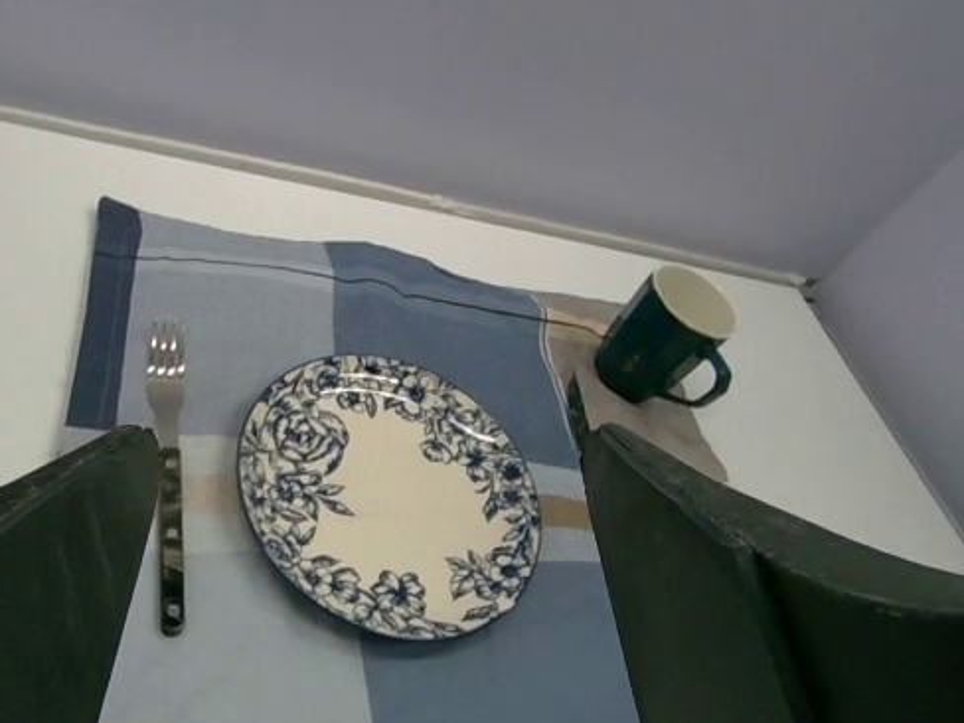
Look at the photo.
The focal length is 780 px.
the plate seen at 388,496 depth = 20.7 in
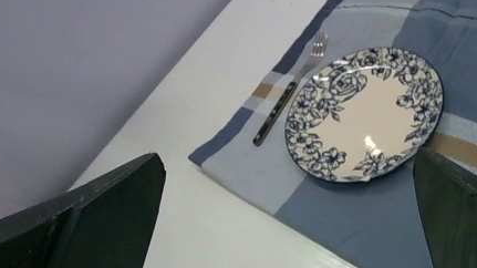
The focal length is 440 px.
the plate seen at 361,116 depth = 22.8 in
